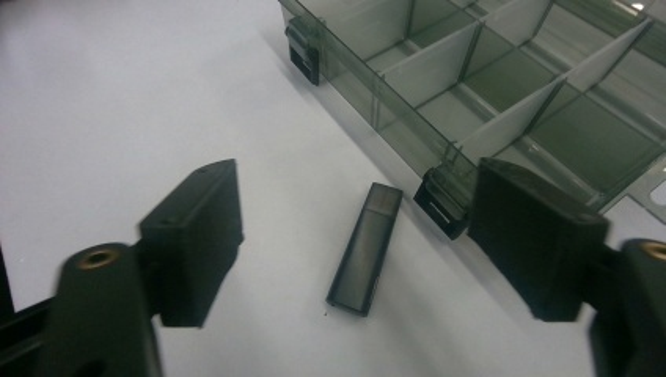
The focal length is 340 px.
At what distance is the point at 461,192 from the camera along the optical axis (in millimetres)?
134

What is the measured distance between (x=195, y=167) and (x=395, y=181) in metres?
0.106

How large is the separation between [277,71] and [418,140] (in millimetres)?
113

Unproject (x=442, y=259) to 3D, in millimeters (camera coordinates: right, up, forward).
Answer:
(49, -32, 151)

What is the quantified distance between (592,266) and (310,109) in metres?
0.158

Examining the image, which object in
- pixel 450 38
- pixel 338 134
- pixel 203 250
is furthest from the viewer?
pixel 338 134

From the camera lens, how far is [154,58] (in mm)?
228

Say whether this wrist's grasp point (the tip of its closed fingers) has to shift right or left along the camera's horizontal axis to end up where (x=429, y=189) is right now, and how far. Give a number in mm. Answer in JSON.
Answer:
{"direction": "right", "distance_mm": 33}

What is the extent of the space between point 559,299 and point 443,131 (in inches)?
5.00

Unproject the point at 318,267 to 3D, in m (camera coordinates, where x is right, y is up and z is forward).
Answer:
(-0.006, -0.036, 0.153)

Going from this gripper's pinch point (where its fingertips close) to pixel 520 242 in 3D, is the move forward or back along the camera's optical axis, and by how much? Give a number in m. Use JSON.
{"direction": "back", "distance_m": 0.032}

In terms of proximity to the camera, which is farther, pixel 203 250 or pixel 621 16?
pixel 621 16

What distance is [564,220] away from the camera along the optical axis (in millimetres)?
69

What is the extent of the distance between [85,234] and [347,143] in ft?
0.459

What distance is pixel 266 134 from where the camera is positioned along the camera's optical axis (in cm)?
19.2

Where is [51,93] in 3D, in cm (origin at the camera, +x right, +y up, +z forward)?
(-18.1, 6.1, 21.8)

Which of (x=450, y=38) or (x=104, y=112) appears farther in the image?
(x=104, y=112)

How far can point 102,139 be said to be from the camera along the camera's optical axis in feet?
0.647

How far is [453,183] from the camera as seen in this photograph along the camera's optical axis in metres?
0.135

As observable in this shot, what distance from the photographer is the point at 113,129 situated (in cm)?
20.0

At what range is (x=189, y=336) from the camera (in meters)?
0.142

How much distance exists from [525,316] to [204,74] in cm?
21.8

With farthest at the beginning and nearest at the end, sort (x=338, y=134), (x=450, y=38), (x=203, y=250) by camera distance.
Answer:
(x=338, y=134), (x=450, y=38), (x=203, y=250)

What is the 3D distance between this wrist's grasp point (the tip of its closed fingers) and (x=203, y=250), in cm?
5.3

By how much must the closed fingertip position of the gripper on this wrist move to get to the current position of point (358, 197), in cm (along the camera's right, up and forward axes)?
(0.4, 0.2, 5.7)

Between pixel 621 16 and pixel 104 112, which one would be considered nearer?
pixel 621 16

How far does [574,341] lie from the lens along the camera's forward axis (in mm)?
132
